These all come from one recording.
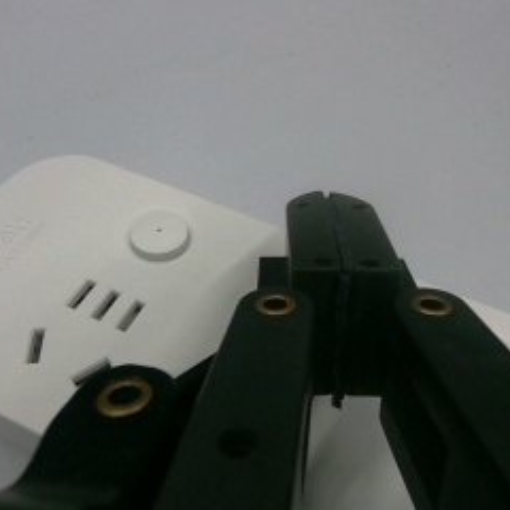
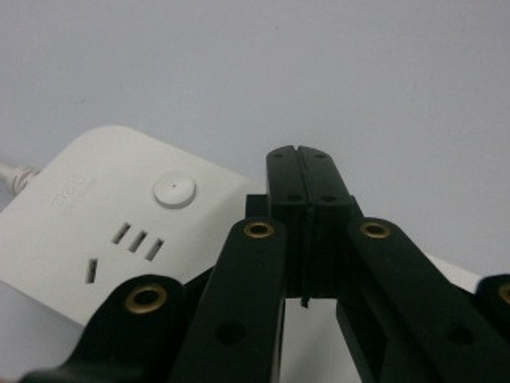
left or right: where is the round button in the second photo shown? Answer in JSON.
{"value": "left"}
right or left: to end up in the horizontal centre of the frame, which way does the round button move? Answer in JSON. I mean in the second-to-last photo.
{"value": "right"}
